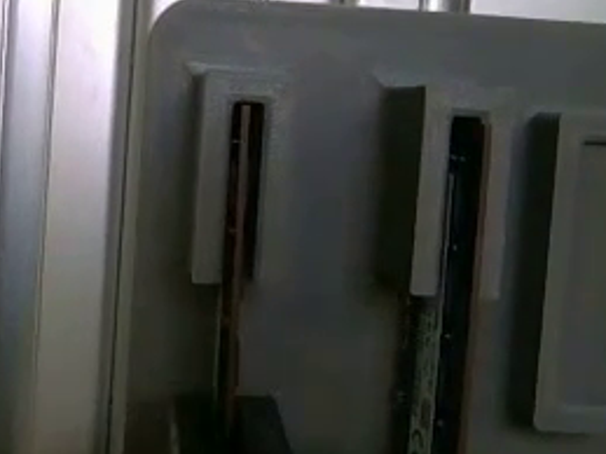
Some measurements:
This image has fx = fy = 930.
[request] Please give distance of the spot at pixel [218, 406] from the ram located at [237, 235].
Options: 2.0 inches | 4.6 inches | 1.3 inches | 3.0 inches
[reply] 1.3 inches
[request] The spot at pixel [492, 54] and the ram located at [237, 235]: which is further from the camera?
Options: the spot at pixel [492, 54] | the ram located at [237, 235]
[reply] the spot at pixel [492, 54]
[request] depth from camera for the spot at pixel [497, 394]
Options: 4.8 inches | 7.2 inches | 3.2 inches
[reply] 7.2 inches
[request] Tell me the distance from the camera to the spot at pixel [218, 406].
Options: 6.4 inches | 4.3 inches
[reply] 6.4 inches
[request] Say the depth of the spot at pixel [382, 317].
Options: 7.0 inches | 17.8 inches | 11.2 inches | 28.3 inches
[reply] 7.0 inches
[request] What distance is there between the spot at pixel [24, 347] and the spot at pixel [382, 317]?
Options: 1.4 inches | 2.7 inches | 5.3 inches
[reply] 2.7 inches
